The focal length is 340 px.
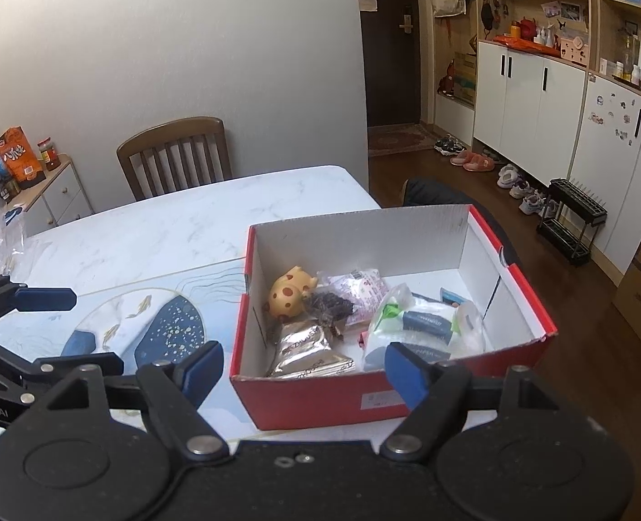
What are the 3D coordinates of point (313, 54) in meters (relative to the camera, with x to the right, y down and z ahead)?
(-0.019, -0.807, 1.147)

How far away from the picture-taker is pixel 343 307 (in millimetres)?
364

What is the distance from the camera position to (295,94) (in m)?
1.237

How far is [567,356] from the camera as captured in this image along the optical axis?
1.071 m

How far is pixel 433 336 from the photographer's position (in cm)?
27.2

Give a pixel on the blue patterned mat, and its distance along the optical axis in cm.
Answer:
(173, 326), 42.4 cm

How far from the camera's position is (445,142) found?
8.331 ft

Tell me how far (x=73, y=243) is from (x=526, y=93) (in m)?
2.367

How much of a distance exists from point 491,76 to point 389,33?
1.080 metres

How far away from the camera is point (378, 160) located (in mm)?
2532

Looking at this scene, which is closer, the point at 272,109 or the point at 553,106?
the point at 272,109

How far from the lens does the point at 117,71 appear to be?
3.199 feet

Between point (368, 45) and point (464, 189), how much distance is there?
1540mm

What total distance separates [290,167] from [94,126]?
877mm

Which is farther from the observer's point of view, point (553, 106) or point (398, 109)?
point (398, 109)

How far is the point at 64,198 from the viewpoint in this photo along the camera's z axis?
3.432 ft

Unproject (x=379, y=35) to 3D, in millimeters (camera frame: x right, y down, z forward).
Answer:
(540, -1975, 2464)

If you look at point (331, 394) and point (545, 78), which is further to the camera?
point (545, 78)
